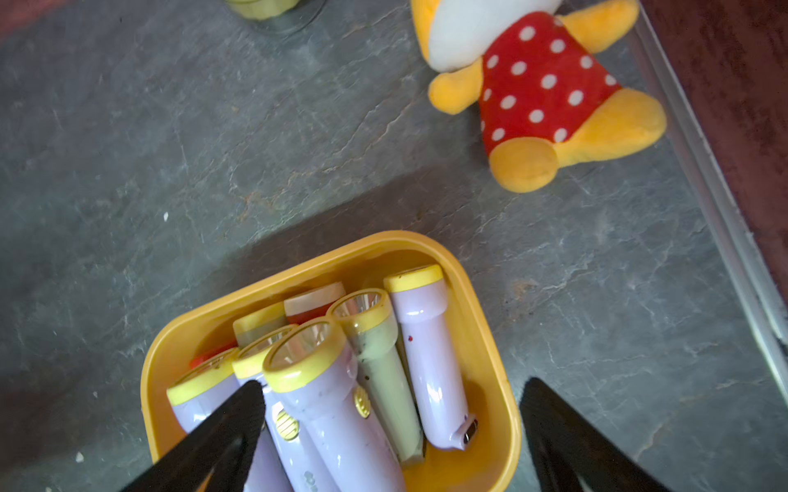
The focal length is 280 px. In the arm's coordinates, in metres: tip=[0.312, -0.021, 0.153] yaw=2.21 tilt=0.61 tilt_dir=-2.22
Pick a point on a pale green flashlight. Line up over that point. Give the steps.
Pale green flashlight: at (379, 362)
Where the gripper would land: (417, 335)
Error right in the picture ≈ -0.024 m
Error up in the picture ≈ -0.014 m
Picture right, in the arm's axes = (cos(yaw), sin(yaw)) = (cos(2.21), sin(2.21)) = (-0.597, 0.803)
Picture up, in the arm's axes = (-sin(yaw), cos(yaw)) = (-0.803, -0.597)
Move = error right * picture right + error up * picture up = -0.024 * (-0.597, 0.803) + (-0.014) * (-0.803, -0.597) = (0.026, -0.011) m
Target = tip + move = (0.312, -0.021) + (0.026, -0.011) = (0.338, -0.032) m
Length of the move = sqrt(0.026^2 + (-0.011)^2) = 0.028 m
Lined up already (within 0.02 m)? 0.028 >= 0.02, so no
